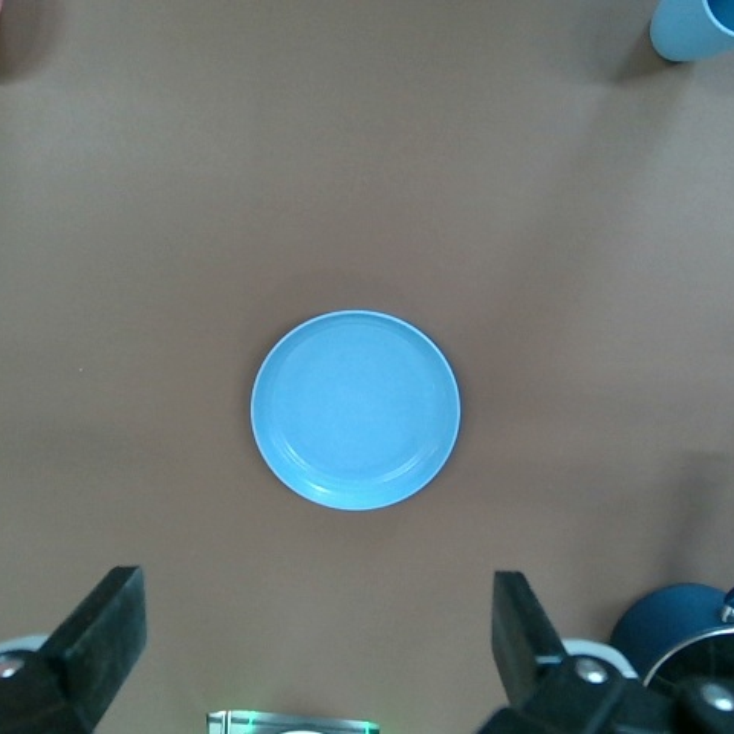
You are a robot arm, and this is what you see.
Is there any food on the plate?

No, it's empty.

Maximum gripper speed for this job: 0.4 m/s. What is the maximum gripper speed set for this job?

The maximum gripper speed is 0.4 m/s.

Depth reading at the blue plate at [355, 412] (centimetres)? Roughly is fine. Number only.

58

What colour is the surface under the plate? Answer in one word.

Brown

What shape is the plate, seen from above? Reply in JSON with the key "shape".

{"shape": "round"}

